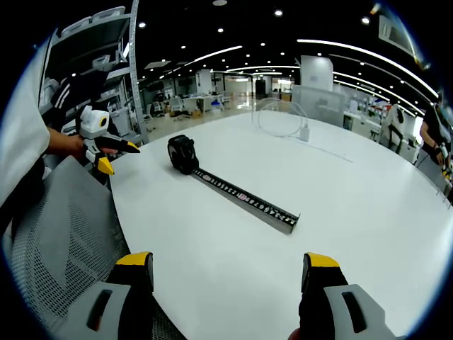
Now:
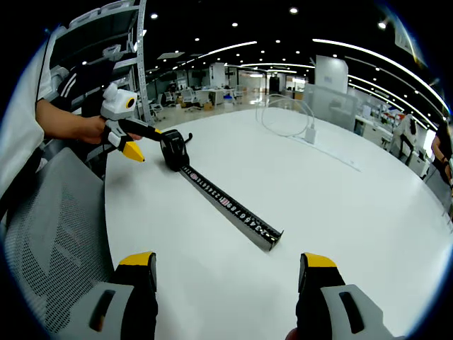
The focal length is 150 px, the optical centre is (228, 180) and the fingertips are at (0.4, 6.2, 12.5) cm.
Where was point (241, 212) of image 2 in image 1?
[260, 204]
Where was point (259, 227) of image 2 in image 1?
[278, 214]
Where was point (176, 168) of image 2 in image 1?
[187, 172]
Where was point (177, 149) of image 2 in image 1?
[188, 153]
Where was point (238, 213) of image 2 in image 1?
[257, 205]
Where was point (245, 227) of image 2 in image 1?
[266, 216]
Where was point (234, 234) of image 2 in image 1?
[254, 224]
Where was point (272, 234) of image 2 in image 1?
[291, 218]
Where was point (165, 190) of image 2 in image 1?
[176, 192]
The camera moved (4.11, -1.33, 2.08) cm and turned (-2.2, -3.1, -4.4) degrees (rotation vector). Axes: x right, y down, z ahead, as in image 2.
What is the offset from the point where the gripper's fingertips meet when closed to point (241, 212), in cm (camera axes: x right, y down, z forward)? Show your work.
Match in image 1: (260, 204)
Lens distortion: small
Corrected for the turn = (260, 204) rotated by (2.2, 3.1, 4.4) degrees = (267, 201)
Shift in x = 267 - 241 = 26 px
Pixels from centre = 267 - 228 = 39 px
Depth = (focal length * move right - pixels from centre * move ahead) / shift = (150 * 4.11 - 39 * 2.08) / 26 = (616.5 - 81.12) / 26 = 535.38 / 26 = 20.6 cm
Right of the camera ≈ 1.8 cm
Down from the camera ≈ 4.6 cm
From the fingertips = (right, down, depth) - fingertips = (1.8, 4.6, 20.6) - (0.4, 6.2, 12.5) = (1.4, -1.6, 8.1) cm
Between the fingers? no
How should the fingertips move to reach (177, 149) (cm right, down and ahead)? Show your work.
Match in image 1: (188, 153)
Lens distortion: small
Corrected for the turn = (188, 153) rotated by (2.2, 3.1, 4.4) degrees = (199, 145)
Shift in x = 199 - 177 = 22 px
Pixels from centre = 199 - 228 = -29 px
Depth = (focal length * move right - pixels from centre * move ahead) / shift = (150 * 4.11 - (-29) * 2.08) / 22 = (616.5 - (-60.32)) / 22 = 676.82 / 22 = 30.8 cm
Right of the camera ≈ -11.2 cm
Down from the camera ≈ -6.7 cm
From the fingertips = (right, down, depth) - fingertips = (-11.2, -6.7, 30.8) - (0.4, 6.2, 12.5) = (-11.6, -12.9, 18.3) cm
Between the fingers? no
